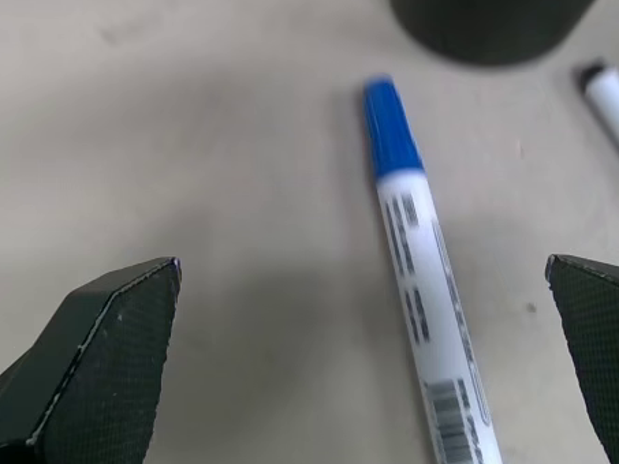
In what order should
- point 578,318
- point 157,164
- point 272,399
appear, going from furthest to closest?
point 157,164 → point 272,399 → point 578,318

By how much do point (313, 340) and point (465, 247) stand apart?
48 millimetres

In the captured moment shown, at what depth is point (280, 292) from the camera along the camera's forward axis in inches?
5.40

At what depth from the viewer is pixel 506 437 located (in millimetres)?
126

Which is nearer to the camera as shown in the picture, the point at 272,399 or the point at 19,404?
the point at 19,404

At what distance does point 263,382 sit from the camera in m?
0.127

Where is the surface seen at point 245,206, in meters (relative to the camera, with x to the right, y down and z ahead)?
(-0.017, -0.007, 0.147)

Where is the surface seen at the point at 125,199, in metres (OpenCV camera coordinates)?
(-0.050, -0.009, 0.146)

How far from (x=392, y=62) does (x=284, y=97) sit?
0.115ft

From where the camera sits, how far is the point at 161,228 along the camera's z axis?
14.3 centimetres

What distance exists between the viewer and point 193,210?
0.146m

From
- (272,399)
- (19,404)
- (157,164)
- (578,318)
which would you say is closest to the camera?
(19,404)

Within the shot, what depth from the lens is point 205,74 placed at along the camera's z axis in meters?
0.163

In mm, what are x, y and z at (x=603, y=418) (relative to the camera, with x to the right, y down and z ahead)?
(46, 29, 83)

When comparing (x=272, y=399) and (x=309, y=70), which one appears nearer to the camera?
(x=272, y=399)

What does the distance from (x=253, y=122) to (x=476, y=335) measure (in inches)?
3.33

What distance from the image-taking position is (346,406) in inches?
5.03

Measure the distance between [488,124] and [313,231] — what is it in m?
0.062

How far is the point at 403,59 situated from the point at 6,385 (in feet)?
0.458

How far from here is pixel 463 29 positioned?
146 millimetres

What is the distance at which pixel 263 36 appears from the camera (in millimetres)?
168

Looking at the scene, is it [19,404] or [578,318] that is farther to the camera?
[578,318]

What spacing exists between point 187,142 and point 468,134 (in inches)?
3.17
